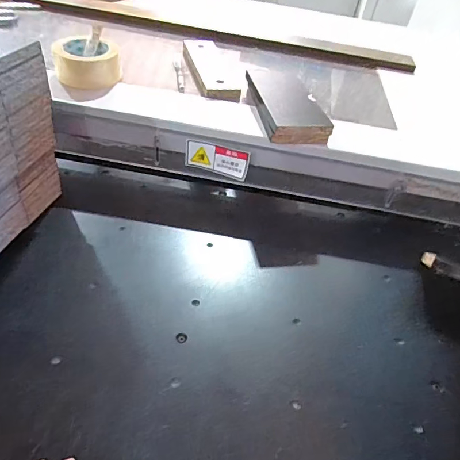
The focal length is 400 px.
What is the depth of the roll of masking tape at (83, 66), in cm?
66.1
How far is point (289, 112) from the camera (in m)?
0.635
